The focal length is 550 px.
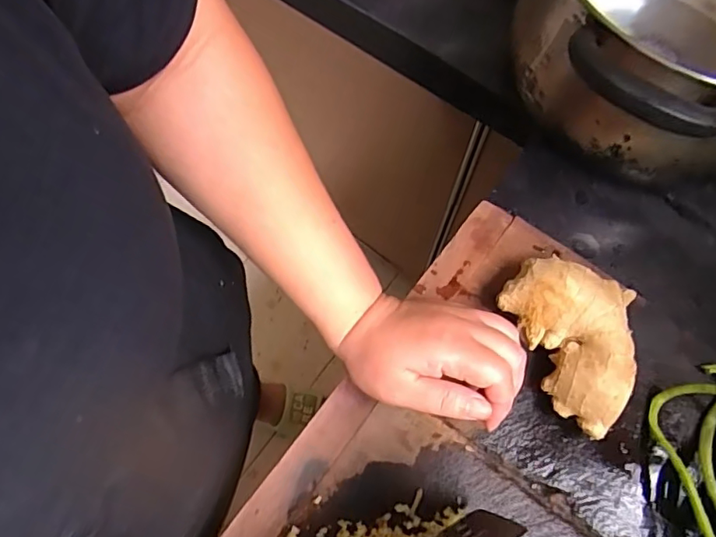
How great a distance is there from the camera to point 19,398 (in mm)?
151

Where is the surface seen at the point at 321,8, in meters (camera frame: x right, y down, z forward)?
(-0.036, -0.260, 0.554)

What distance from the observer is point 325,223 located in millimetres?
342

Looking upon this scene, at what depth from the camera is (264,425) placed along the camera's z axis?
1124 mm

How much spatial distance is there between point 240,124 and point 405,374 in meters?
0.169

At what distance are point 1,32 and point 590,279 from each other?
0.336 metres

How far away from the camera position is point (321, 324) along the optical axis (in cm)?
34.8

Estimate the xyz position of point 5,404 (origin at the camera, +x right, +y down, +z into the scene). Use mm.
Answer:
(-95, 37, 149)

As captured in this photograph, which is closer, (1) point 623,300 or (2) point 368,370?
(2) point 368,370

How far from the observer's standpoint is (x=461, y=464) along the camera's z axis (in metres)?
0.365

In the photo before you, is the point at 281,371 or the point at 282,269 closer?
the point at 282,269

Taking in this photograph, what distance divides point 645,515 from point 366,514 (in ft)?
0.589

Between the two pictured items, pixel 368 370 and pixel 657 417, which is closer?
pixel 368 370

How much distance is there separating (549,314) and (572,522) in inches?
5.25

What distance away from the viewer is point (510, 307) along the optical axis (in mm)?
370

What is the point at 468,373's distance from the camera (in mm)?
317

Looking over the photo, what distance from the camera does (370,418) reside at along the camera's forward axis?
0.375m

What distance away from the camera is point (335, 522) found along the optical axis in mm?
352

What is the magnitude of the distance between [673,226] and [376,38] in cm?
31.7

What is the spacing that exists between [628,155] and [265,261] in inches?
10.76

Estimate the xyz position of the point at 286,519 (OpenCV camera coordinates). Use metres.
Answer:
(-0.046, 0.160, 0.353)

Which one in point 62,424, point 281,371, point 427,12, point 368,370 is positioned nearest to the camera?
point 62,424

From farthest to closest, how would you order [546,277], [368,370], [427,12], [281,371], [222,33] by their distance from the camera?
[281,371] > [427,12] > [546,277] > [368,370] > [222,33]
